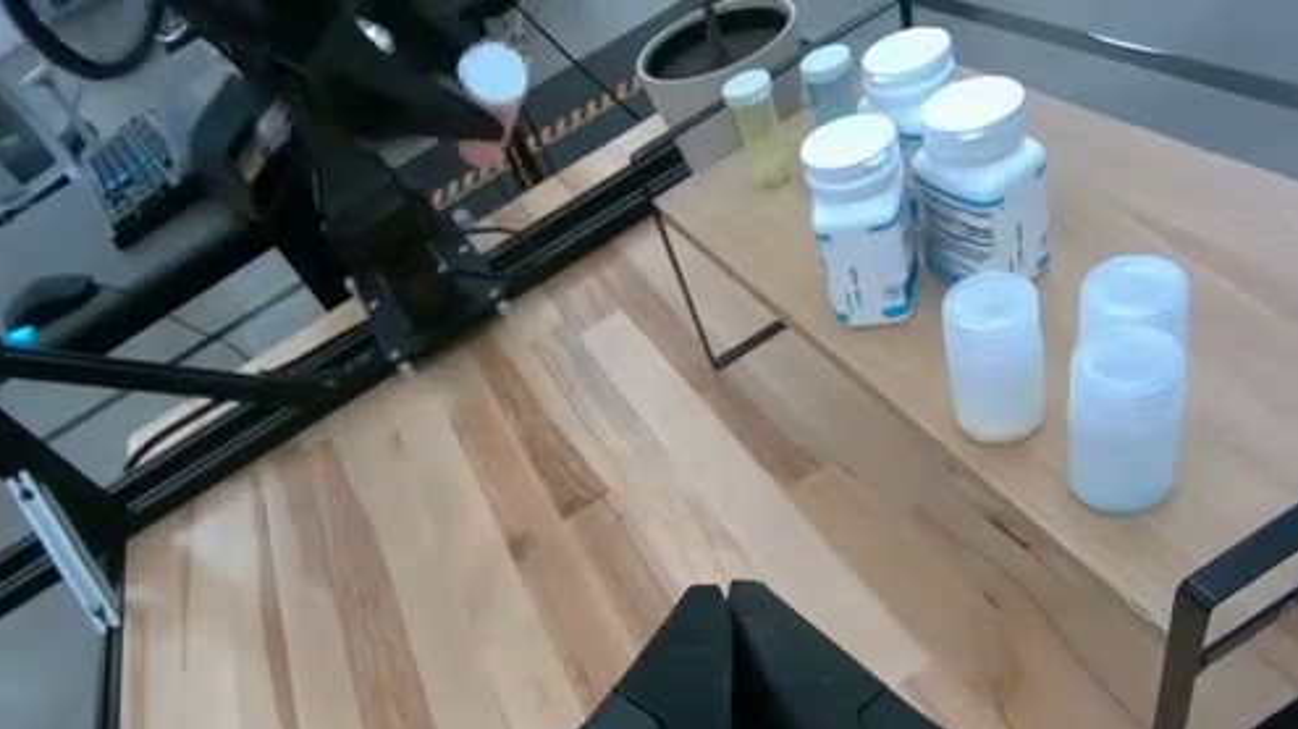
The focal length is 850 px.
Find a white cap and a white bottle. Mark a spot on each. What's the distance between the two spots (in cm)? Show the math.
White cap: pixel (974, 114), depth ~ 33.5 cm
White bottle: pixel (979, 166), depth ~ 34.1 cm
Difference in the image plane ~ 1.9 cm
Depth difference = 34.1 - 33.5 = 0.6 cm
Distance = sqrt(difference in the image plane**2 + depth difference**2) = sqrt(1.9**2 + 0.6**2) = 2.0 cm
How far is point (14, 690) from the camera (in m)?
2.145
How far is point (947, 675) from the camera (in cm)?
43.5
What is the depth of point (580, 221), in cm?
84.4
